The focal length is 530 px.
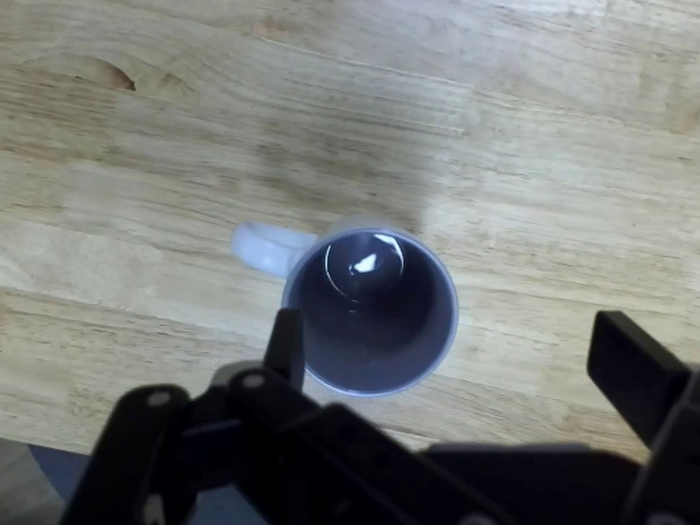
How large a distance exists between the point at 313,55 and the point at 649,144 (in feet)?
0.761

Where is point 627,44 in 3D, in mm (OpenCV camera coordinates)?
(180, -141, 348)

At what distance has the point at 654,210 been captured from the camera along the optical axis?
0.370 meters

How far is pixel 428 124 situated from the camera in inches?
14.11

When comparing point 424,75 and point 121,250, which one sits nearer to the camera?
point 424,75

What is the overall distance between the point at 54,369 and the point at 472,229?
0.322 metres

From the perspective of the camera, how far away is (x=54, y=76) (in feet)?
1.157

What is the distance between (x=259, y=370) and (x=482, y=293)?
0.943 ft

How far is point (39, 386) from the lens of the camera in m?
0.398

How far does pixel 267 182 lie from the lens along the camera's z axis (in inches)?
14.43

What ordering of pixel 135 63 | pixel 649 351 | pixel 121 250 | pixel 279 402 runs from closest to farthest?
pixel 279 402
pixel 649 351
pixel 135 63
pixel 121 250

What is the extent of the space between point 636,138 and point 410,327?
0.205 metres

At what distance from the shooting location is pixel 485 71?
13.84 inches

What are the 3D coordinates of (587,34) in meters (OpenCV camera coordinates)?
(0.153, -0.147, 0.347)

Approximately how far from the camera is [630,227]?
0.373 metres

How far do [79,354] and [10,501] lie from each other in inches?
42.60

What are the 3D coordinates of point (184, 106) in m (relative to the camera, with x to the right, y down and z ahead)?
(-0.110, -0.104, 0.356)

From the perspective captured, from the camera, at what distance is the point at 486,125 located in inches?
14.12

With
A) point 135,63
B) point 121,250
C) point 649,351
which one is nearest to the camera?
point 649,351

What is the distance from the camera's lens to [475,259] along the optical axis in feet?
1.239

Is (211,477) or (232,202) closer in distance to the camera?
(211,477)

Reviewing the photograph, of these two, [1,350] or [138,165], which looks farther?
[1,350]

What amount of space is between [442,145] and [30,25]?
0.913 feet
